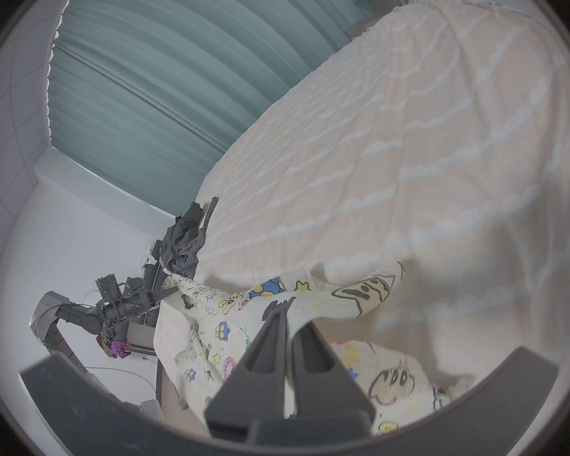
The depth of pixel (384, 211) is 0.18 meters.
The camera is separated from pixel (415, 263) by 0.14 meters.
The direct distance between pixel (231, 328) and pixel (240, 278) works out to 0.11 meters.
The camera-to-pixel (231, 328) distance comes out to 0.30 meters.
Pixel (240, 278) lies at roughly 0.35 meters from the camera.
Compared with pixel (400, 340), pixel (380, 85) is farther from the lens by 0.13 meters.
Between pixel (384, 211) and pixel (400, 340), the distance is 0.14 meters.
